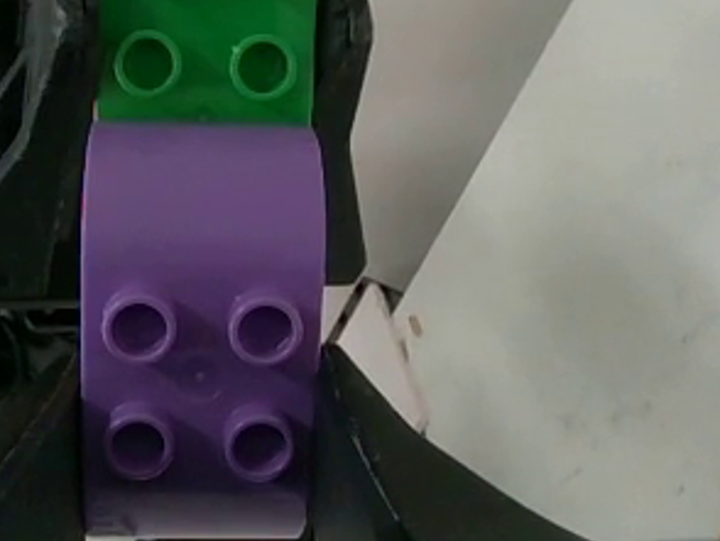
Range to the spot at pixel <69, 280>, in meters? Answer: Maybe 0.193 metres.
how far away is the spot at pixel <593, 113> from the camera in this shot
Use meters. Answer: Depth: 0.552 metres.
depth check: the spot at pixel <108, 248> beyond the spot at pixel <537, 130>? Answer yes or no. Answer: No.
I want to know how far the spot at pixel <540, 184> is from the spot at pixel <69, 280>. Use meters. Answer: I'd say 0.421 metres.
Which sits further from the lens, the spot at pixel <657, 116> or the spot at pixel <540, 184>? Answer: The spot at pixel <540, 184> is the farther one.
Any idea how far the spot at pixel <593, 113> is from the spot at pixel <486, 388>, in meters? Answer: Close to 0.163 metres.
